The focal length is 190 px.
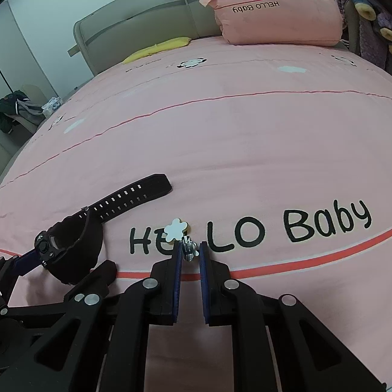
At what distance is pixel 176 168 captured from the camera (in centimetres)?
17.8

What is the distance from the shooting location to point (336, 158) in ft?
0.46

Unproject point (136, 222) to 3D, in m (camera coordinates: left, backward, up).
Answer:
(0.050, -0.150, -0.022)

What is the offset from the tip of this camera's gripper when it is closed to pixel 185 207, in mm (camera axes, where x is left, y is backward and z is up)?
(5, -19, 35)

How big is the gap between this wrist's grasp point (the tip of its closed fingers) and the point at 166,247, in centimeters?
1.9

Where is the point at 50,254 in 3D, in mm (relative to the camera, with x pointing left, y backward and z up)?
(109, -102, -42)

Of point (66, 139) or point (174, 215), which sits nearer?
point (174, 215)

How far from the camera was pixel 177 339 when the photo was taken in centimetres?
8.7

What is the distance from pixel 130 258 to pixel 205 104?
0.23 meters

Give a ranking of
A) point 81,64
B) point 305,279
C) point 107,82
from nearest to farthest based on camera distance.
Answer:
point 305,279
point 107,82
point 81,64

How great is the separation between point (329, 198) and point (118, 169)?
0.715 feet

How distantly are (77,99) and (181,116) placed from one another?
812 millimetres

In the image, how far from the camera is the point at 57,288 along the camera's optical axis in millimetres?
127

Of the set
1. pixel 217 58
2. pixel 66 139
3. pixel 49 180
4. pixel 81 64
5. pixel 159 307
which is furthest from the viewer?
pixel 81 64

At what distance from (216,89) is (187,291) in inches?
11.97

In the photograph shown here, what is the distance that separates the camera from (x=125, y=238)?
142mm

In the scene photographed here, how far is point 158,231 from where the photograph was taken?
0.454ft

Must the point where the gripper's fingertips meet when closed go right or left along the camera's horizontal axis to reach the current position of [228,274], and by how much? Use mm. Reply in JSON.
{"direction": "right", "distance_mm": 20}

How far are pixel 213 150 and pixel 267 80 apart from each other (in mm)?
227

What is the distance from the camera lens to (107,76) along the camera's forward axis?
878mm

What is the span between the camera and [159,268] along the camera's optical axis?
90mm

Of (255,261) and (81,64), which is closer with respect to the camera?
(255,261)

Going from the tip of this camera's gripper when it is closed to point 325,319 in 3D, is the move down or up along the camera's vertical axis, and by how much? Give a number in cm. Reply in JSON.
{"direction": "down", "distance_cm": 2.8}

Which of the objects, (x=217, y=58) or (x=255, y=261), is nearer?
(x=255, y=261)

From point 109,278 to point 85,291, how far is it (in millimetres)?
25

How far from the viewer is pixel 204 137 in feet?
0.65

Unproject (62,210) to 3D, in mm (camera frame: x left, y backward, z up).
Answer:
(171, -193, -16)
